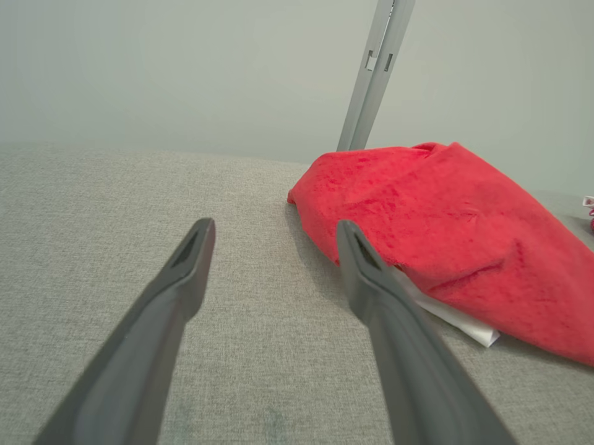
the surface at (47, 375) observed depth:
146 millimeters
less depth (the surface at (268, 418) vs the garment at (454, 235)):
The surface at (268, 418)
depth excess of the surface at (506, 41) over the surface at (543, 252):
440 millimeters
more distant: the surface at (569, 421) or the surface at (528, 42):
The surface at (528, 42)
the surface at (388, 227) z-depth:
214 millimeters
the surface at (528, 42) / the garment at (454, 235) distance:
727 millimeters
